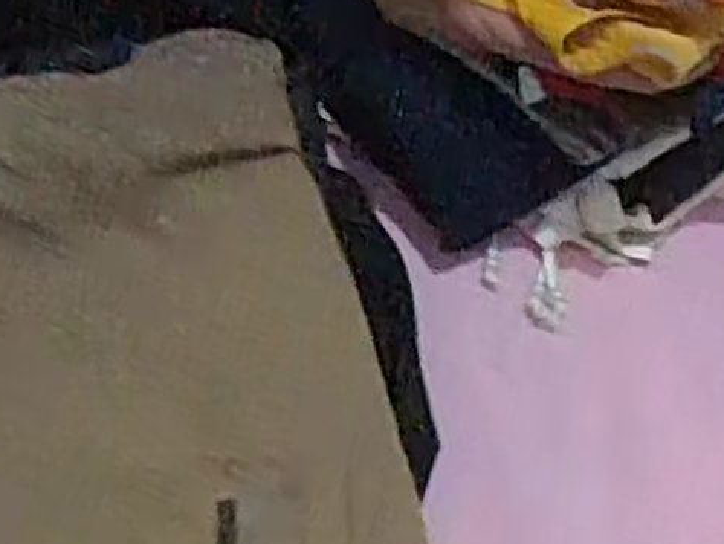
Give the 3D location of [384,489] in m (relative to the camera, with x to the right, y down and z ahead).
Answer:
(0.010, 0.093, 0.519)

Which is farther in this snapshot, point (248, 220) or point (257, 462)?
point (248, 220)

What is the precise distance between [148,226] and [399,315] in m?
0.124

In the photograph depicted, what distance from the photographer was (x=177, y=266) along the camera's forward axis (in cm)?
58.0

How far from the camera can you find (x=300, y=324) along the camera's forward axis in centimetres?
56.5

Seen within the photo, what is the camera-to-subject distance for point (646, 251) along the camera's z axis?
658mm

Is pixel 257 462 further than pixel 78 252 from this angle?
No

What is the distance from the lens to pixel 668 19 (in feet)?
1.848

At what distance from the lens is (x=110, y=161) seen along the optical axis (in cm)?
58.7

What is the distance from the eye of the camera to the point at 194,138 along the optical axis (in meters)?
0.589

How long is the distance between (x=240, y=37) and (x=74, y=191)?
4.39 inches

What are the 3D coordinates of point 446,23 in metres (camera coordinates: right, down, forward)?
(0.043, -0.125, 0.617)

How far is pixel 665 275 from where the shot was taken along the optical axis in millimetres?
658

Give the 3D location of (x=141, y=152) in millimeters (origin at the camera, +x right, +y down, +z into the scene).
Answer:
(-102, -56, 587)

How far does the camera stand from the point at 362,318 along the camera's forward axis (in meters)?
0.568

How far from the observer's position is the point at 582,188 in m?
0.650

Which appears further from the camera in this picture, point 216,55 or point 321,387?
point 216,55

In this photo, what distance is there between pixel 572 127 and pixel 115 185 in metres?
0.232

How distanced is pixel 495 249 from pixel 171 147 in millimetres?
177

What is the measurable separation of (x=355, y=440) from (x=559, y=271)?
18.1 centimetres

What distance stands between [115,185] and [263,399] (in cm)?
12.7
